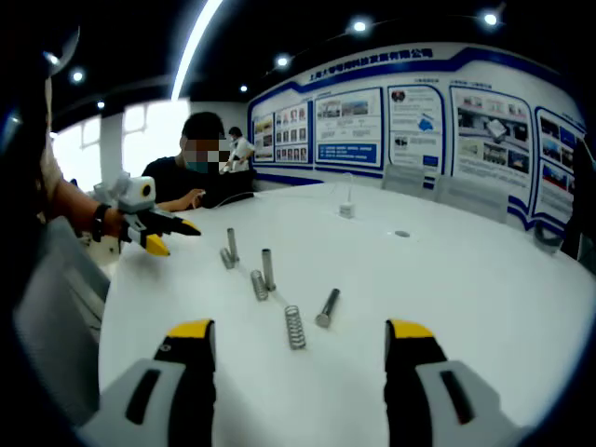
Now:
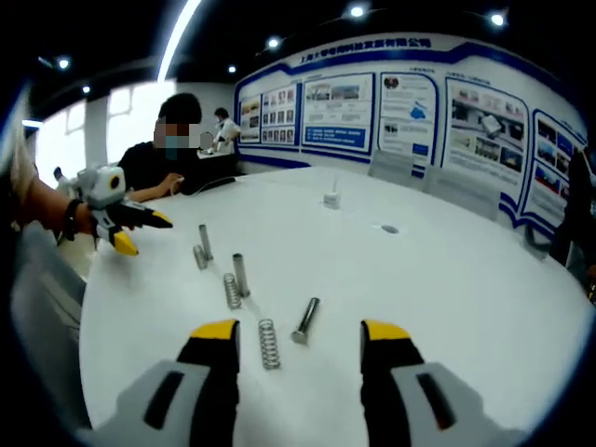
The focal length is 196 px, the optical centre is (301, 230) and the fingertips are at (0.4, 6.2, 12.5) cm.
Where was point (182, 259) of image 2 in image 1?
[209, 261]
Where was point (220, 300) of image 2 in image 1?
[247, 294]
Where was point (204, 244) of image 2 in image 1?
[231, 247]
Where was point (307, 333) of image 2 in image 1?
[330, 318]
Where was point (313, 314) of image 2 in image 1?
[334, 302]
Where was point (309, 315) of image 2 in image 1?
[331, 301]
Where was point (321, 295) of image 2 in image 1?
[340, 288]
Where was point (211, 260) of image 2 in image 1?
[238, 261]
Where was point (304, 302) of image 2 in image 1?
[326, 292]
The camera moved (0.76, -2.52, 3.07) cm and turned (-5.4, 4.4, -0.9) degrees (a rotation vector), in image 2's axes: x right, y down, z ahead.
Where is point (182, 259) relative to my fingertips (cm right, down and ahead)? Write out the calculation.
In image 1: (209, 261)
Lens distortion: too large to triangulate
Depth ~ 27.5 cm
Right of the camera ~ -19.5 cm
Down from the camera ~ 4.8 cm
From the fingertips = (right, down, depth) - fingertips = (-19.5, 4.8, 27.5) - (0.4, 6.2, 12.5) = (-19.9, -1.4, 15.0) cm
Between the fingers? no
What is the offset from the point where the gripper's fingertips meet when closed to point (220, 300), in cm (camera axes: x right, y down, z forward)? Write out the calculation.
In image 1: (247, 294)
Lens distortion: too large to triangulate
Depth ~ 21.1 cm
Right of the camera ~ -9.8 cm
Down from the camera ~ 8.5 cm
From the fingertips = (right, down, depth) - fingertips = (-9.8, 8.5, 21.1) - (0.4, 6.2, 12.5) = (-10.2, 2.3, 8.6) cm
Between the fingers? no
